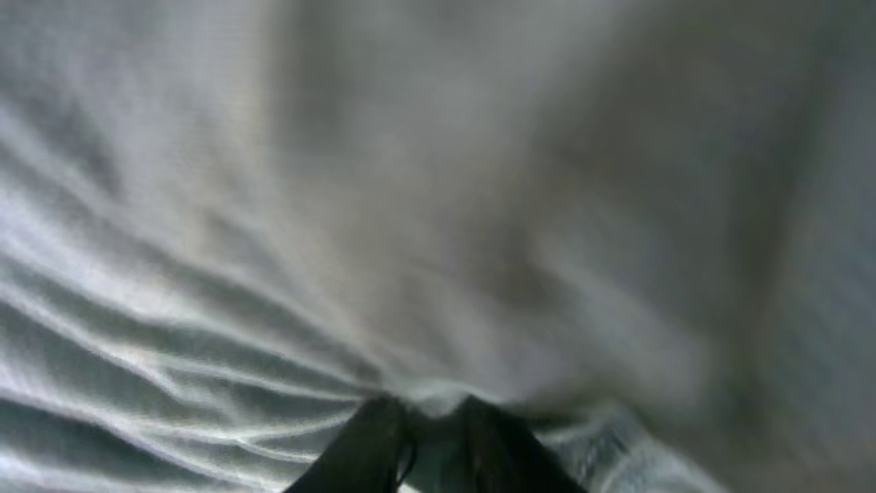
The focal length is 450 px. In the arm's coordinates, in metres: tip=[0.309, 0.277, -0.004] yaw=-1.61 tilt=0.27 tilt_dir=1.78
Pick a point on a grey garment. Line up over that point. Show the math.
Grey garment: pixel (512, 200)
Going straight down, the gripper lands at: (433, 408)
Offset right in the image ≈ 0.012 m
Offset up in the image ≈ 0.047 m
Image right, in the arm's axes = (cos(yaw), sin(yaw)) = (cos(-1.61), sin(-1.61)) = (-0.039, -0.999)
Image up, in the arm's axes = (-sin(yaw), cos(yaw)) = (0.999, -0.039)
Move = offset right × image right + offset up × image up = 0.012 × (-0.039, -0.999) + 0.047 × (0.999, -0.039) = (0.046, -0.014) m
Target = tip + move = (0.309, 0.277) + (0.046, -0.014) = (0.355, 0.263) m
Distance to move = √(0.046² + (-0.014)²) = 0.048 m
Lined up before the move (within 0.02 m)? 0.048 ≥ 0.02, so no
